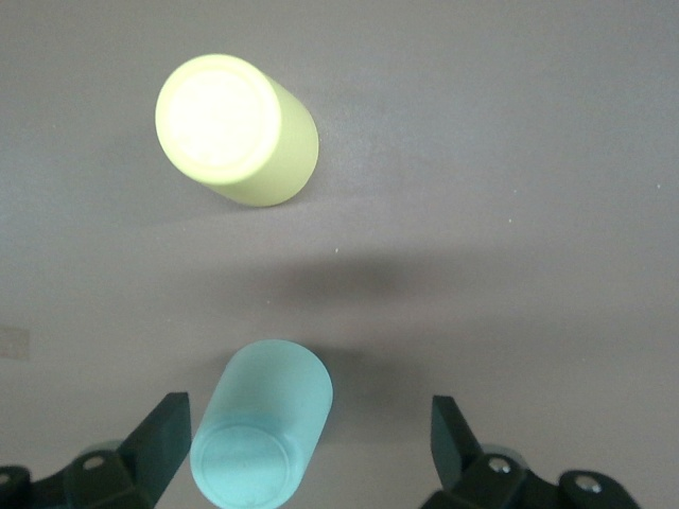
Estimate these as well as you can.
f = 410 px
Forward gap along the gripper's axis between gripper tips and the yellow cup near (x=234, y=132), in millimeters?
28 mm.

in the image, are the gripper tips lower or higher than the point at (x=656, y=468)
The gripper tips are higher in the image.

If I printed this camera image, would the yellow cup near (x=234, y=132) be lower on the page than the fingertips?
No.

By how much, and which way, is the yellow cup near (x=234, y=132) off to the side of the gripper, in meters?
It comes to 0.036 m left.

